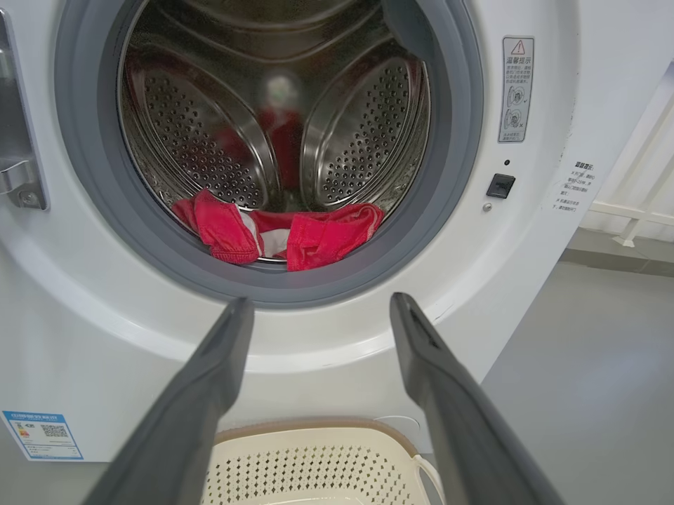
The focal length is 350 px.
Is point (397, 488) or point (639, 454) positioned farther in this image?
point (639, 454)

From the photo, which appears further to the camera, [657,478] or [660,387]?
[660,387]

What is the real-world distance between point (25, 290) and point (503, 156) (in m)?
0.418

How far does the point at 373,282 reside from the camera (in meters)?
0.352

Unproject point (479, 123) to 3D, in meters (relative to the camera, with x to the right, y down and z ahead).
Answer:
(0.113, -0.103, 0.271)

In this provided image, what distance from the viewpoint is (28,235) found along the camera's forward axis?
26.1 centimetres

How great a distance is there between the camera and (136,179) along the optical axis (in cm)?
29.4

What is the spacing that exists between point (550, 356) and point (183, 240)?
856 millimetres

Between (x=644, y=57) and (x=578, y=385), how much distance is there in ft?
2.409

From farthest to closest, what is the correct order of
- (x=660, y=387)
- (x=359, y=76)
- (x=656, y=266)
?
(x=656, y=266), (x=660, y=387), (x=359, y=76)

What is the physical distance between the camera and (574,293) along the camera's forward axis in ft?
3.543

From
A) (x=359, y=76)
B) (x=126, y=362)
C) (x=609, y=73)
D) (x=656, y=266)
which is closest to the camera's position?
(x=609, y=73)

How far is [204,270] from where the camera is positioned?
32.0 cm

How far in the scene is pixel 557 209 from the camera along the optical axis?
12.34 inches

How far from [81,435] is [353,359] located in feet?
1.113

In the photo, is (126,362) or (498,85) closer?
(498,85)

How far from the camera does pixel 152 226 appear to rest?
0.294 m

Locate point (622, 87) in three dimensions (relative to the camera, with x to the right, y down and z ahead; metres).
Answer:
(0.221, -0.128, 0.257)

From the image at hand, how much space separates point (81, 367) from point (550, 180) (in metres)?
0.475

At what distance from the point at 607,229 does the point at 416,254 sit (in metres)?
1.290

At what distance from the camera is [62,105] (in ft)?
0.705

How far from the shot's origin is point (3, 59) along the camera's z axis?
191 mm

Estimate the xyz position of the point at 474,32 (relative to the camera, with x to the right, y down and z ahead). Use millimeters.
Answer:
(96, -155, 235)
